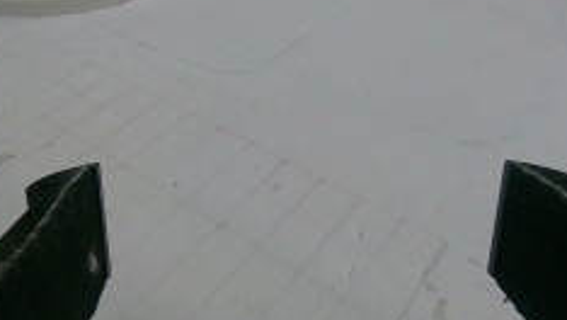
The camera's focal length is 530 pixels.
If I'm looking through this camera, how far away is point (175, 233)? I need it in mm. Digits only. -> 208
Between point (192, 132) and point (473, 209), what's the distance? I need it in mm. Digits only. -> 131
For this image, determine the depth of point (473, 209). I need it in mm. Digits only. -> 226
